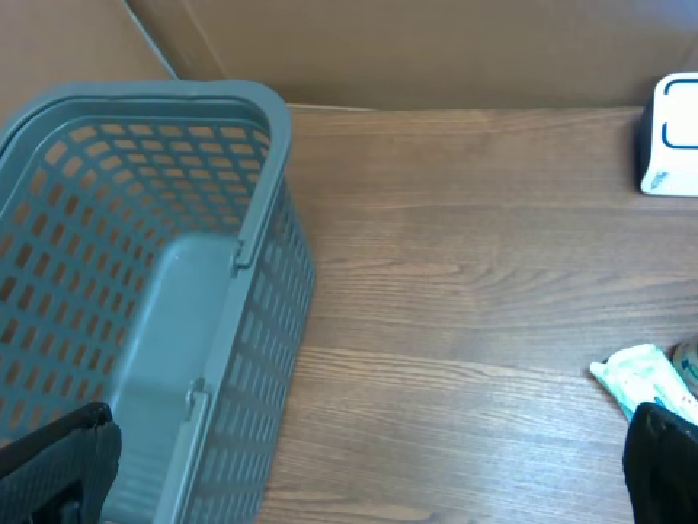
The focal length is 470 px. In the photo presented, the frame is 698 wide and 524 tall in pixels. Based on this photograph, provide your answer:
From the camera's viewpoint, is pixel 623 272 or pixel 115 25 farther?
pixel 115 25

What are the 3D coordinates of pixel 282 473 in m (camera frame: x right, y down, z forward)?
(-0.076, 0.242, 0.539)

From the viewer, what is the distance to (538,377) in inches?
20.73

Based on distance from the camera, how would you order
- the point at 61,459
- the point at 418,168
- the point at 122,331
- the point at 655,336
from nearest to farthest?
1. the point at 61,459
2. the point at 655,336
3. the point at 122,331
4. the point at 418,168

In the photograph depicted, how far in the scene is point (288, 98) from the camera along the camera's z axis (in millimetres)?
807

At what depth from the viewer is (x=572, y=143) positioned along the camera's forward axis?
64.2 centimetres

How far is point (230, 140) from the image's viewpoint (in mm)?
458

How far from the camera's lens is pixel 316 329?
0.60 m

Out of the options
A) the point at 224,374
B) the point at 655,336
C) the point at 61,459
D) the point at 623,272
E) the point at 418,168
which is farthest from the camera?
the point at 418,168

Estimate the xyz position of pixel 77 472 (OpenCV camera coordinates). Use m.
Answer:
(-0.049, 0.038, 0.085)

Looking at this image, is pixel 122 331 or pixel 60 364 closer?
pixel 60 364

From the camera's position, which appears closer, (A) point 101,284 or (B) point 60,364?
(B) point 60,364

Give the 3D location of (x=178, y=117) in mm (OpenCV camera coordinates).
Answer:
(-163, -138, 451)

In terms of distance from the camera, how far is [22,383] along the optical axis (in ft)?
1.58

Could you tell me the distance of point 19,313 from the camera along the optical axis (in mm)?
468

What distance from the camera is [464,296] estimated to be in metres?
0.58

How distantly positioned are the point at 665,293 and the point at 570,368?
0.14 metres

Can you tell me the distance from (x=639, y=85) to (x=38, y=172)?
73.0 centimetres

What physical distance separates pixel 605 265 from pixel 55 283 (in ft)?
2.06

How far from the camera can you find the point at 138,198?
0.59 meters

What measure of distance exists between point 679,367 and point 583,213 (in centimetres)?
21.1

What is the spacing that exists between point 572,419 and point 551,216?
0.820 ft

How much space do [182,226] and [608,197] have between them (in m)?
0.57
